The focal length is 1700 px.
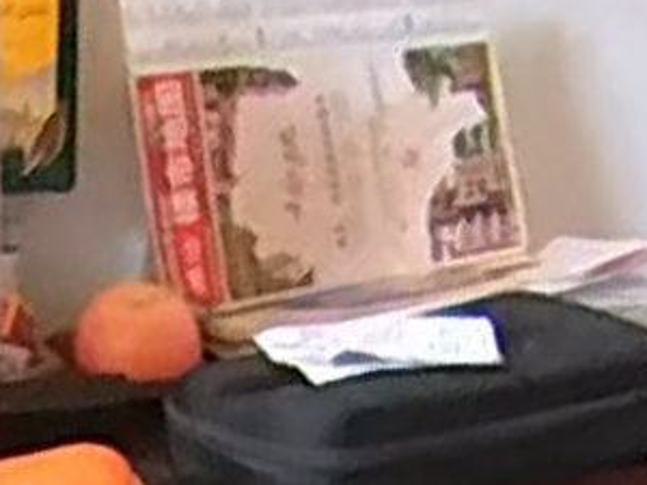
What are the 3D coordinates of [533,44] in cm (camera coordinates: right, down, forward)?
(17.9, -16.9, 143.9)

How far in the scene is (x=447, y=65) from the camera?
1.16 meters

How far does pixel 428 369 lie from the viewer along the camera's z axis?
870mm

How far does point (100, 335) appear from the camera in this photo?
39.89 inches

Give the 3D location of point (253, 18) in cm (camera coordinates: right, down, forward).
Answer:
(-4.5, -14.4, 108.1)

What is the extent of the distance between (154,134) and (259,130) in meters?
0.07

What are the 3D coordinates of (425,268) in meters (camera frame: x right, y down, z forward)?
(0.068, 0.017, 1.123)

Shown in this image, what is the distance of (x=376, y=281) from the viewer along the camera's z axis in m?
1.11

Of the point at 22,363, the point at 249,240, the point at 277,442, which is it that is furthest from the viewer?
the point at 249,240

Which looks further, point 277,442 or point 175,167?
point 175,167

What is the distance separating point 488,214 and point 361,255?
0.11 meters

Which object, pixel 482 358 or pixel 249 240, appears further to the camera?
pixel 249 240

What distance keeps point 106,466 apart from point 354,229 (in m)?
0.40

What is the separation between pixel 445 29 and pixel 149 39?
0.756ft

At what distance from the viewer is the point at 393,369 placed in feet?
2.85

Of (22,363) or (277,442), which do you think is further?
(22,363)

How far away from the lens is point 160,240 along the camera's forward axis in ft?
3.42

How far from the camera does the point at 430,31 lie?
3.821ft

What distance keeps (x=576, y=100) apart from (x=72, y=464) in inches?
32.88

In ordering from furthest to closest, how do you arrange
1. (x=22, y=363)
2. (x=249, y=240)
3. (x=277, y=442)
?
(x=249, y=240)
(x=22, y=363)
(x=277, y=442)

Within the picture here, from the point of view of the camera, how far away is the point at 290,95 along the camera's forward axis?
3.592ft

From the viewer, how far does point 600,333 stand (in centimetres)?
98.9

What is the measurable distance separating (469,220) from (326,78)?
0.15m
